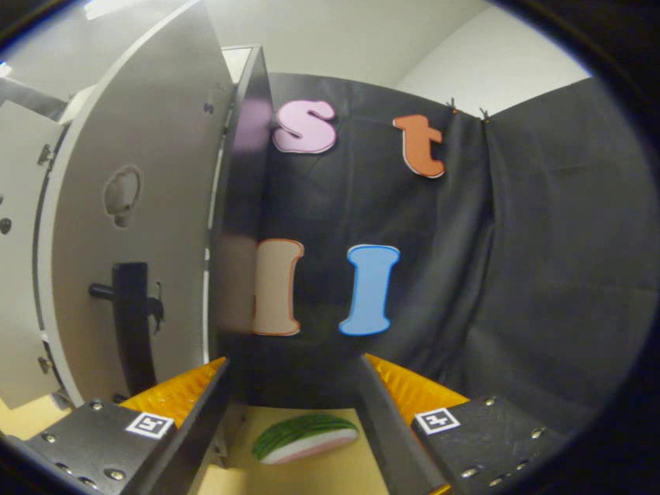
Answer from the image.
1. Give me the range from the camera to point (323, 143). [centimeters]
69 centimeters
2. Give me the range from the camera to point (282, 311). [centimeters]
68 centimeters
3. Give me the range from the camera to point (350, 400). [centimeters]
73 centimeters
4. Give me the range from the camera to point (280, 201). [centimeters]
67 centimeters
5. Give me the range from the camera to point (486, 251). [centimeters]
77 centimeters
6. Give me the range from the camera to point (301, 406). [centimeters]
70 centimeters
